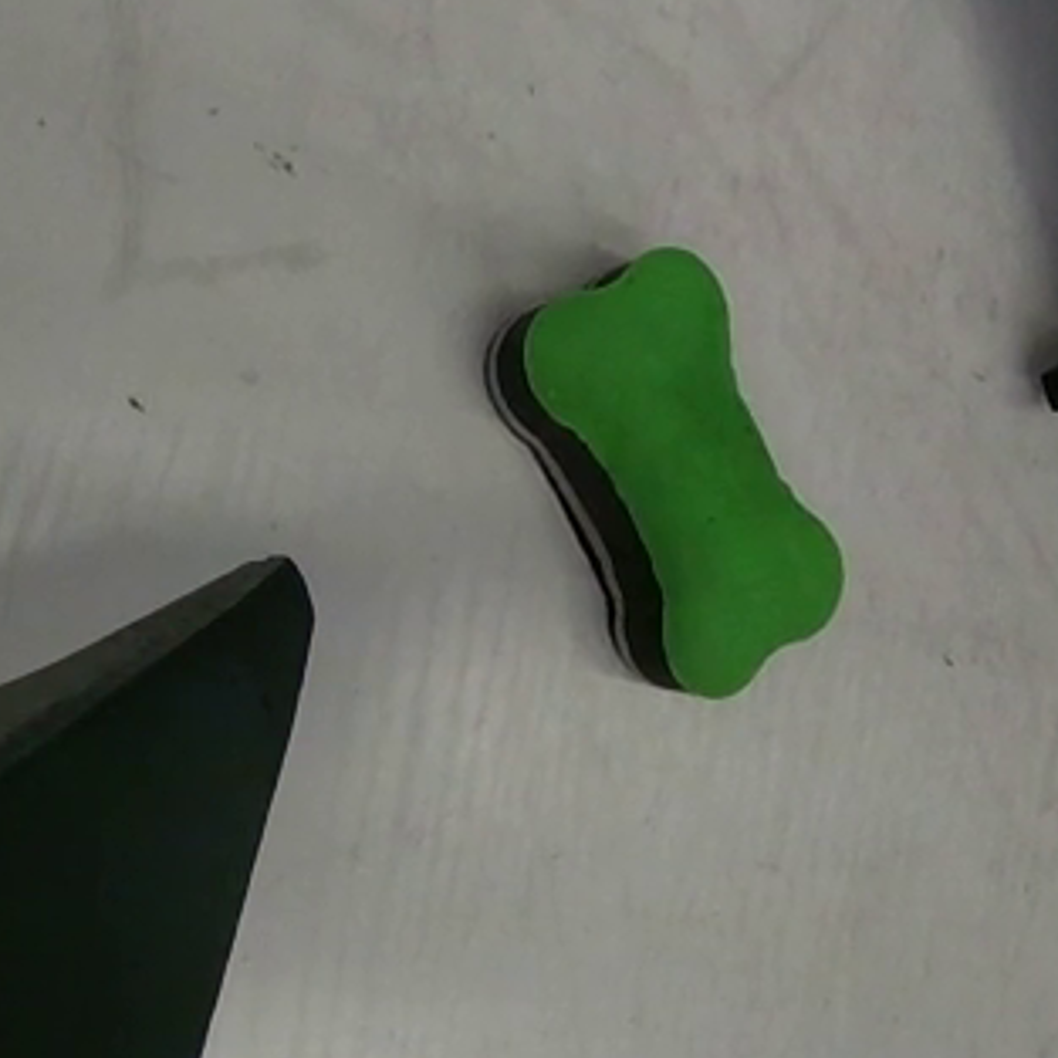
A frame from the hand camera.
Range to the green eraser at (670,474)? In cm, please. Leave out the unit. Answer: 21.6
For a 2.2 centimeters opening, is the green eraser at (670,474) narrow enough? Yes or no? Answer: no
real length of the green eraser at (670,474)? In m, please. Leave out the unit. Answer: 0.069
